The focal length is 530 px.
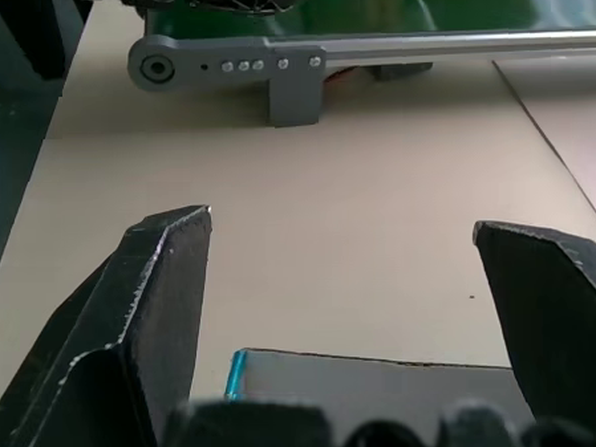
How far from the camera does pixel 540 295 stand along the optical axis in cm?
8.1

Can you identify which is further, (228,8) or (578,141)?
(578,141)

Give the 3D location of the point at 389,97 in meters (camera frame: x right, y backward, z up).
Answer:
(0.071, -0.401, 0.098)

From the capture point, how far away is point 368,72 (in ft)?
1.384

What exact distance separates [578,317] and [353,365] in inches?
4.05

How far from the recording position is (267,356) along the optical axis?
0.165m

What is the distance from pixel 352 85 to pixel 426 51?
0.247 ft

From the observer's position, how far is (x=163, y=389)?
0.228ft

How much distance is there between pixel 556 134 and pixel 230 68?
0.261 m

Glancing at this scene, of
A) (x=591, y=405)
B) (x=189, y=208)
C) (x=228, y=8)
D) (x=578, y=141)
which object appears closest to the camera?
(x=591, y=405)

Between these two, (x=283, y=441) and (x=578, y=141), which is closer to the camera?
(x=283, y=441)

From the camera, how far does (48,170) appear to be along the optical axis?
0.314 meters

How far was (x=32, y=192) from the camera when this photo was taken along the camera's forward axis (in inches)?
11.84

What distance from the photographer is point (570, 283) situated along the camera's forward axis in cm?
7.3

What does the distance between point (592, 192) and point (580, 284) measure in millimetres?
339

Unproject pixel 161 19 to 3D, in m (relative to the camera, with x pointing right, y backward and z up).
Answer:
(-0.087, -0.330, 0.130)

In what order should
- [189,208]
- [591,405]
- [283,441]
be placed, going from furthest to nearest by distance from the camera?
[189,208] > [591,405] > [283,441]

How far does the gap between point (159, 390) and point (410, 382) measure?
0.369 ft

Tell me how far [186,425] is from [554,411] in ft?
0.182

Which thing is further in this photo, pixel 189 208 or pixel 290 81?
pixel 290 81

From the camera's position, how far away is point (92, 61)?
15.83 inches

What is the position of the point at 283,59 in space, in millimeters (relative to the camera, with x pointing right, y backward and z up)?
(-9, -327, 104)

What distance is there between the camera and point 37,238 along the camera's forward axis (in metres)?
0.278
